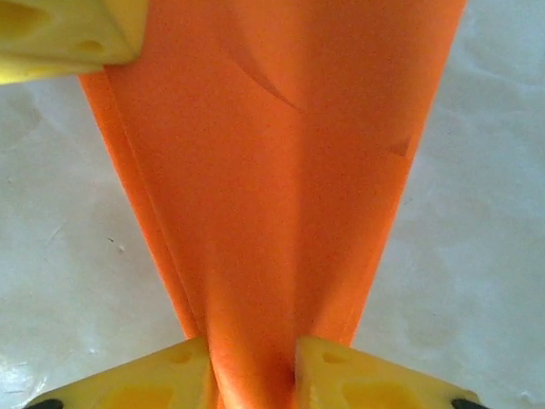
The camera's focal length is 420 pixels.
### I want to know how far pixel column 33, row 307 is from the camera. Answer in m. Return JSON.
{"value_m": 0.097}

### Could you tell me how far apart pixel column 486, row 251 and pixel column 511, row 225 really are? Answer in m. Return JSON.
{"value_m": 0.009}

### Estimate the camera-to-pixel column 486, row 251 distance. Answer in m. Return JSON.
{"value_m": 0.105}

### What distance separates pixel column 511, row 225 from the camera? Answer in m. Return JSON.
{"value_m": 0.106}

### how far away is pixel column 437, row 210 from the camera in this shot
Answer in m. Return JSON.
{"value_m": 0.106}

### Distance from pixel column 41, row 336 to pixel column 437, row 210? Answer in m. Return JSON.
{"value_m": 0.101}

